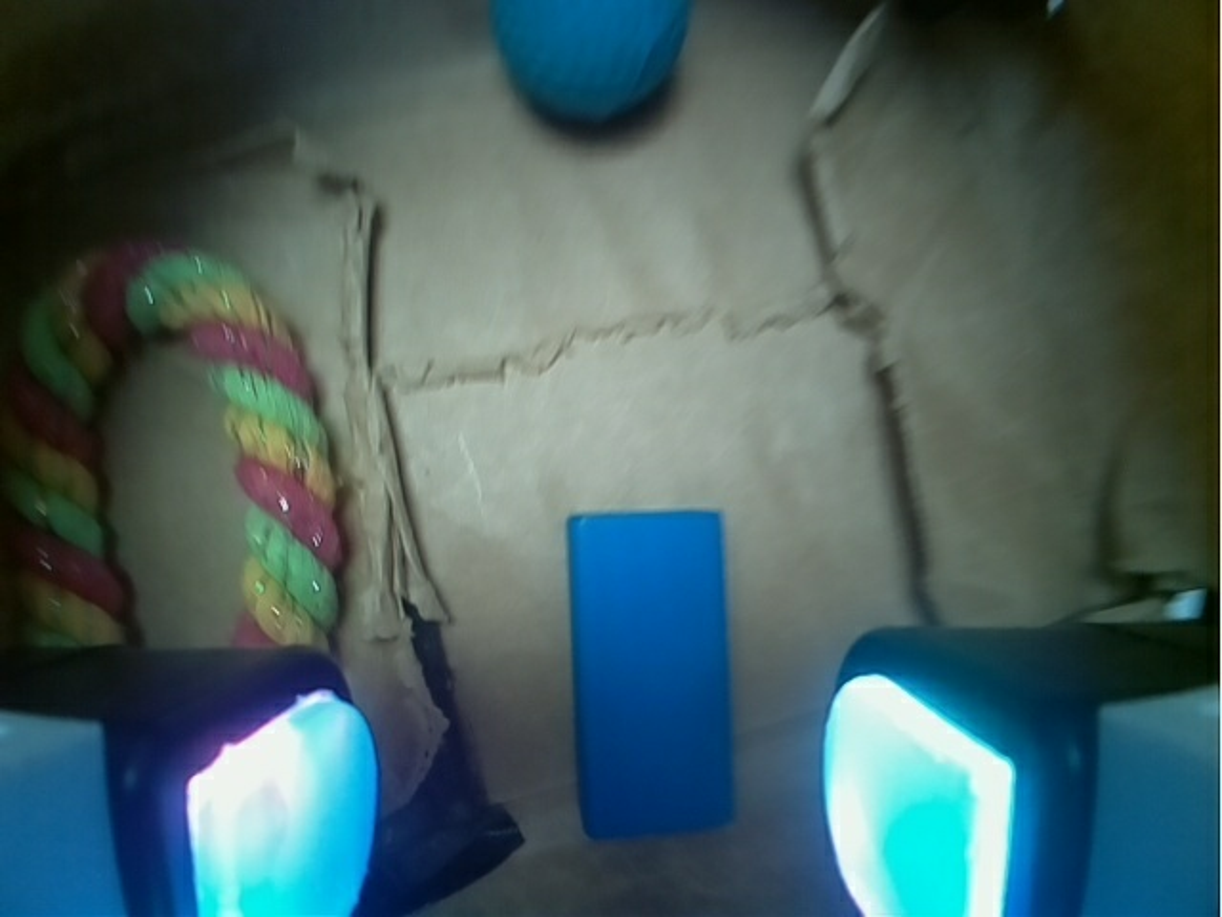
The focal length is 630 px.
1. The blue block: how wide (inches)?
1.2 inches
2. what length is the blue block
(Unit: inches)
2.4 inches
